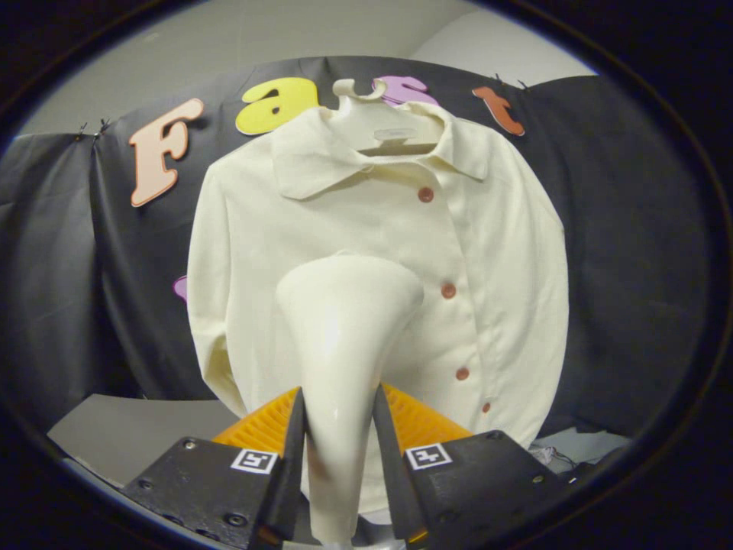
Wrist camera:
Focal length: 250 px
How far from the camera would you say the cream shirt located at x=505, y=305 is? From where the picture was taken, the cream shirt located at x=505, y=305 is about 23.3 cm away.
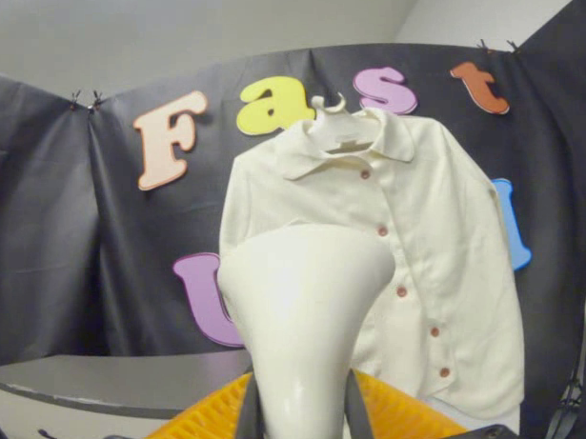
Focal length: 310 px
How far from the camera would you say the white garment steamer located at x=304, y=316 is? From where the picture was taken, the white garment steamer located at x=304, y=316 is about 12.8 cm away.
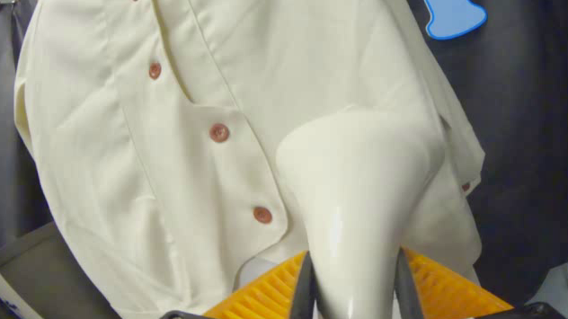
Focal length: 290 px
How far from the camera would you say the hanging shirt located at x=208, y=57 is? From where the picture was taken, the hanging shirt located at x=208, y=57 is about 21.1 cm away.
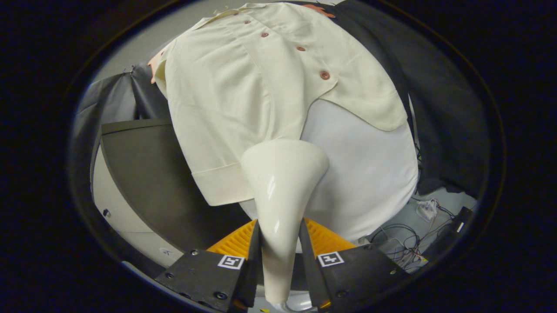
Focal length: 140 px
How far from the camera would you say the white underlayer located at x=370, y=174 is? From where the picture was taken, the white underlayer located at x=370, y=174 is about 19.0 cm away.
